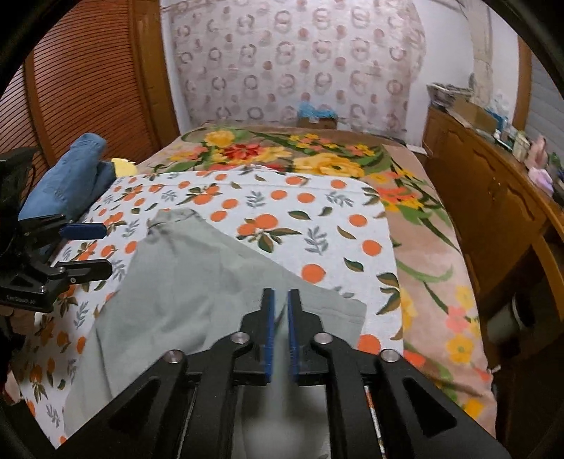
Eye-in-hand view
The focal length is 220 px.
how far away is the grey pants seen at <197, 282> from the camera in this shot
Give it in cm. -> 17.7
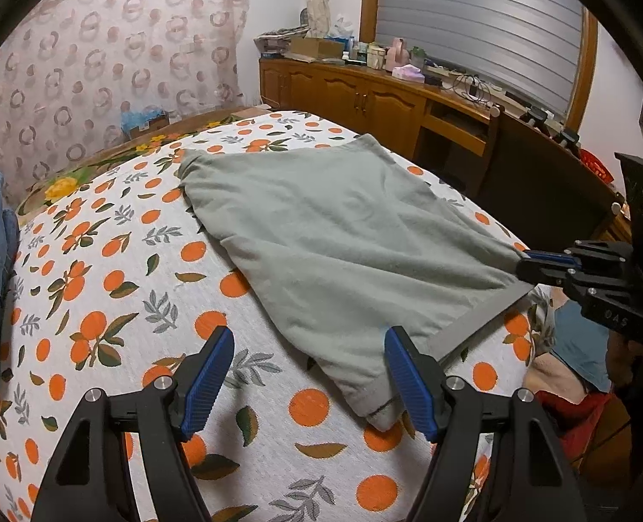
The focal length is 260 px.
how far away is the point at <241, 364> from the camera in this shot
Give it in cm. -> 13.1
